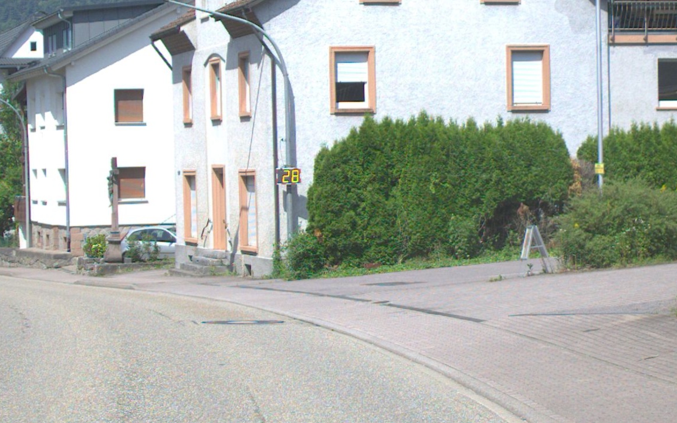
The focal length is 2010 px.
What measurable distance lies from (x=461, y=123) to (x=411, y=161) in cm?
163

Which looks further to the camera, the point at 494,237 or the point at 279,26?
the point at 279,26

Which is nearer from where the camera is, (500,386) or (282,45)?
(500,386)

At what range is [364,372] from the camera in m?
20.1

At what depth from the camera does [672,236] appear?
37157mm

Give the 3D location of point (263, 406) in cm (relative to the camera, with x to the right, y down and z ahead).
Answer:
(-61, 157, 1628)

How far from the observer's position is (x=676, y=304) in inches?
990

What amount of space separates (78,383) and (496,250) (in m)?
31.4

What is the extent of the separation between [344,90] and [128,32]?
977 inches

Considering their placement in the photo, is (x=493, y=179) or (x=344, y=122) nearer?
(x=493, y=179)

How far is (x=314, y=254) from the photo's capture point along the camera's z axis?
160 ft

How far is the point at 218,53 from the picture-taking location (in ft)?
196

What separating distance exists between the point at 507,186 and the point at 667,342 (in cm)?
2865

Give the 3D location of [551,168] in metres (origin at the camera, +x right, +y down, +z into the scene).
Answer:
(5.25, -1.06, 49.70)

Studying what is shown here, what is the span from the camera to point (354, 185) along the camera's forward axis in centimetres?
4828

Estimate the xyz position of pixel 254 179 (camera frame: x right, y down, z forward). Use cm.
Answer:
(-234, -88, 5599)

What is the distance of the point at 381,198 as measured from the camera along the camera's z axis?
160ft

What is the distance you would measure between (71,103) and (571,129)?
3358cm

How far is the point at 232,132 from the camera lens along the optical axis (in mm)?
58809

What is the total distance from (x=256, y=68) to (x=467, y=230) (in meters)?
9.67

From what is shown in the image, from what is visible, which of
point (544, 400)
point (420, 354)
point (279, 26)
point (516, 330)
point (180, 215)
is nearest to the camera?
point (544, 400)

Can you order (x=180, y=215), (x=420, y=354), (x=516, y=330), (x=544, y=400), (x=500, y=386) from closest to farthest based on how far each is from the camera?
(x=544, y=400), (x=500, y=386), (x=420, y=354), (x=516, y=330), (x=180, y=215)

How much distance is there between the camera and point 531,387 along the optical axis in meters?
17.7
